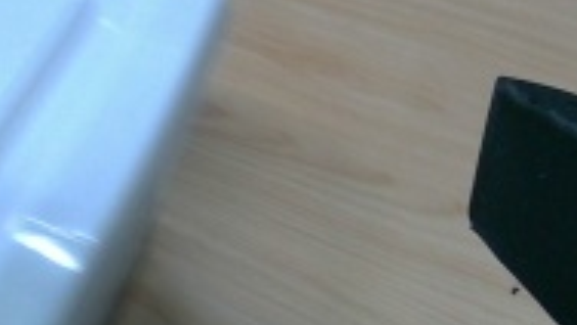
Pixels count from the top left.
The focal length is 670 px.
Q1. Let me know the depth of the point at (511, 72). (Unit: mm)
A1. 388 mm

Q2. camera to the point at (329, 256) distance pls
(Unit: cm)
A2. 29.4 cm

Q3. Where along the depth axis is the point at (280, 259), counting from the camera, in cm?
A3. 28.9 cm

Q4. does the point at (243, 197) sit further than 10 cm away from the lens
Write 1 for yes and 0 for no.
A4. 1

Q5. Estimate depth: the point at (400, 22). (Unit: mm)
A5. 404 mm

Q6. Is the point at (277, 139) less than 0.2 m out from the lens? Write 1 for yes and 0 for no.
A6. 0

